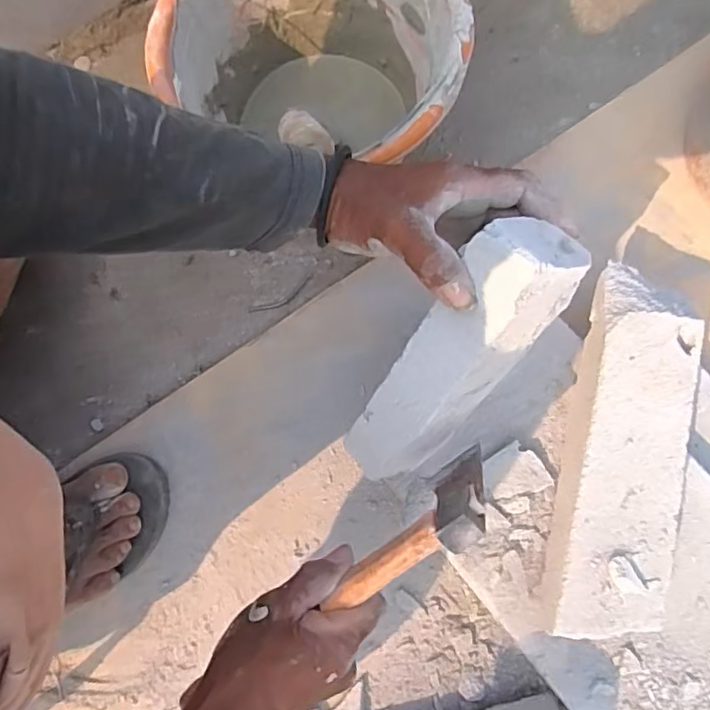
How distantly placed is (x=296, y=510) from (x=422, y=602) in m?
0.137

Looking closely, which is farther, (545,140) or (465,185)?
(545,140)

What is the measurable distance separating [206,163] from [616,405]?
1.062ft

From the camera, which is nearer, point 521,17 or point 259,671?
point 259,671

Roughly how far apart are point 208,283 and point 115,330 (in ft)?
0.346

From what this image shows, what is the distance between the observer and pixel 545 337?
0.468 m

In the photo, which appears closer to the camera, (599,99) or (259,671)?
(259,671)

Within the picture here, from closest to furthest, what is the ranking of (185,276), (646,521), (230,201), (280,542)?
1. (230,201)
2. (646,521)
3. (280,542)
4. (185,276)

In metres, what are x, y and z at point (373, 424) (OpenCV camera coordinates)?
(0.013, 0.047, 0.388)

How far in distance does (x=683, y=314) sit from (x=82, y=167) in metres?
0.427

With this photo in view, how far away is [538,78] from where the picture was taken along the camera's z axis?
63.1 cm

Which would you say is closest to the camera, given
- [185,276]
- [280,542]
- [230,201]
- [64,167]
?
[64,167]

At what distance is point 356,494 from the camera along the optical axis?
523mm

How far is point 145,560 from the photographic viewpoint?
0.510m

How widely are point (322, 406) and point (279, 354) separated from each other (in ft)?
0.218

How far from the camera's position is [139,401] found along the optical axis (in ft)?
1.829

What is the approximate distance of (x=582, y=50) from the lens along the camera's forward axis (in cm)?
63.7

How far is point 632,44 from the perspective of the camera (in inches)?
24.90

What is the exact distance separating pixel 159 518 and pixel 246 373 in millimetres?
152

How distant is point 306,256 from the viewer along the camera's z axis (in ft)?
1.922

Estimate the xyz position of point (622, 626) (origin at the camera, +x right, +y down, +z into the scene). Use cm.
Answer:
(18.0, 18.3, 38.3)

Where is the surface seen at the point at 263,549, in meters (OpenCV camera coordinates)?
(-0.083, 0.176, 0.514)

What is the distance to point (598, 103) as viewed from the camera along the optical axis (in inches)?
24.26
